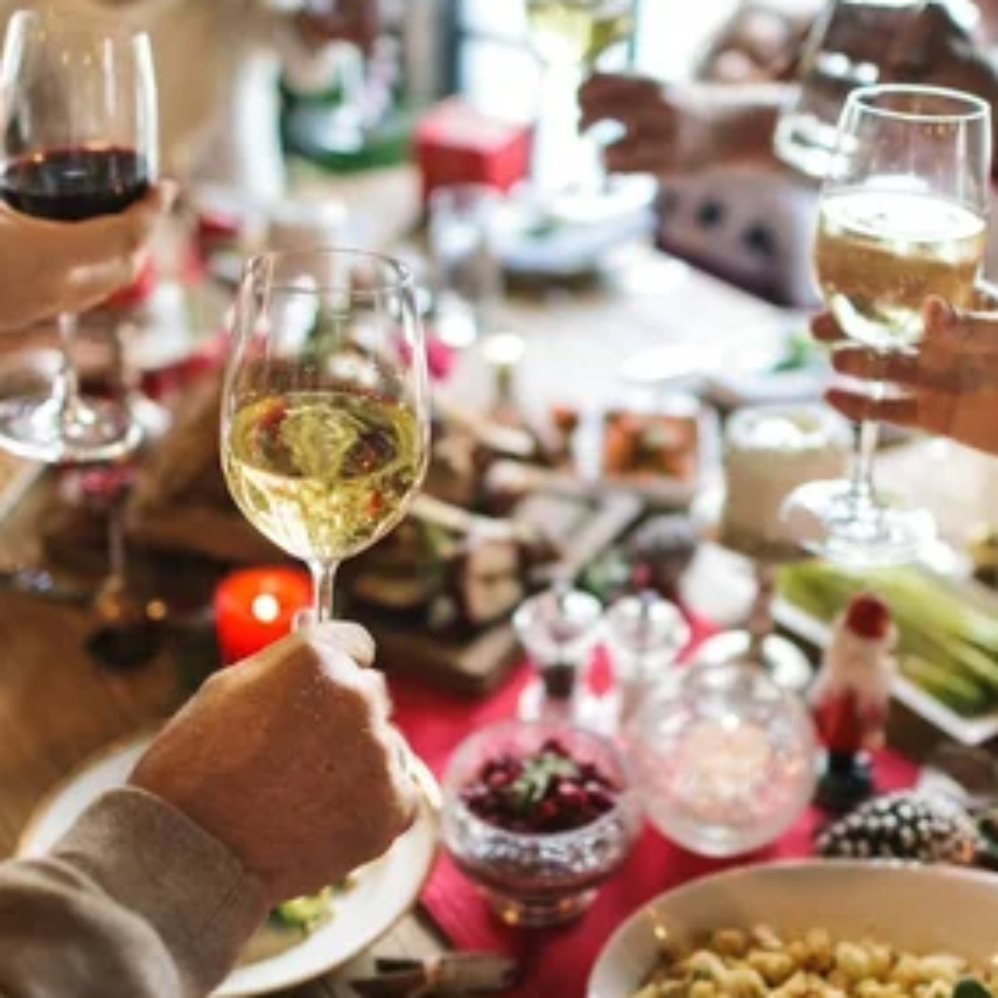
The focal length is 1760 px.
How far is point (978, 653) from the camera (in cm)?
99.2
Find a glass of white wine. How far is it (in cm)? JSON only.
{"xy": [891, 278], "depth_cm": 82.8}
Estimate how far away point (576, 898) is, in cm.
82.9
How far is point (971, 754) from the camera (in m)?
0.947
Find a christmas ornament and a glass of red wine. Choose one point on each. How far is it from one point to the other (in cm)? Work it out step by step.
Christmas ornament: pixel (852, 702), depth: about 91.6 cm
Glass of red wine: pixel (71, 180), depth: about 86.6 cm
Difference in the image plane: about 47.2 cm
Depth difference = 91.6 - 86.6 = 5.0 cm
Distance = sqrt(difference in the image plane^2 + depth difference^2) = sqrt(47.2^2 + 5.0^2) = 47.5 cm
